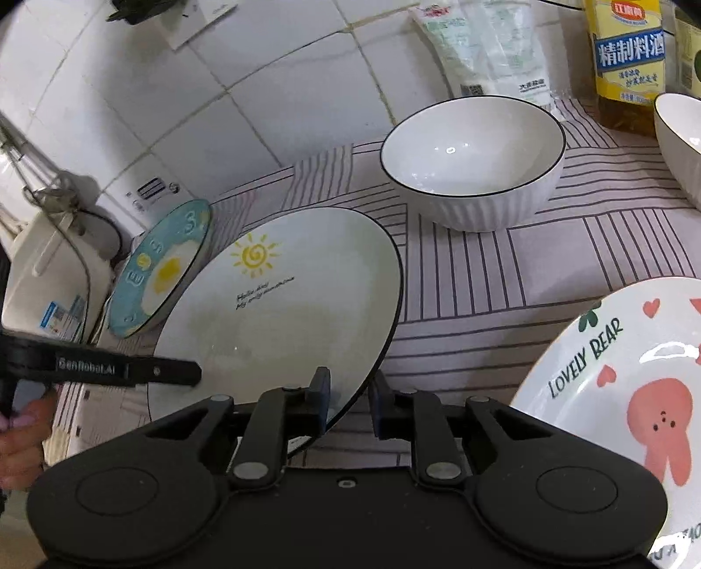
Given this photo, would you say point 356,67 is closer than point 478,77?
No

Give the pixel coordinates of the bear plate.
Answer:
[622, 394]

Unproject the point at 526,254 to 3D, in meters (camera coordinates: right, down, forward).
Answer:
(0.113, -0.031, 0.181)

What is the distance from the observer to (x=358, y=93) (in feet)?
0.957

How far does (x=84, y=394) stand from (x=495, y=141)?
576mm

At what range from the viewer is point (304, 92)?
11.58 inches

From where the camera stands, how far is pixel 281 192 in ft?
1.126

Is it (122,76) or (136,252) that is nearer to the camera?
(122,76)

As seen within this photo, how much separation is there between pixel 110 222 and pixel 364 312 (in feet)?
1.848

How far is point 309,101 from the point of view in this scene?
0.304 metres

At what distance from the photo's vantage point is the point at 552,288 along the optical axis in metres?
0.162

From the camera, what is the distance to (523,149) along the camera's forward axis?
0.605 feet

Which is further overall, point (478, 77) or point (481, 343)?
point (478, 77)

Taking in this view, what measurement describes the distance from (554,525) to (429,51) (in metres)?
0.348

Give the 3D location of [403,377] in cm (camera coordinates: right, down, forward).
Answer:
(3.2, 4.2, 17.8)

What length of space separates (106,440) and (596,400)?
44.2cm

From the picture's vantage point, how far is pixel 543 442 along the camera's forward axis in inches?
2.37

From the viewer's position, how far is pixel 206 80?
27.6cm
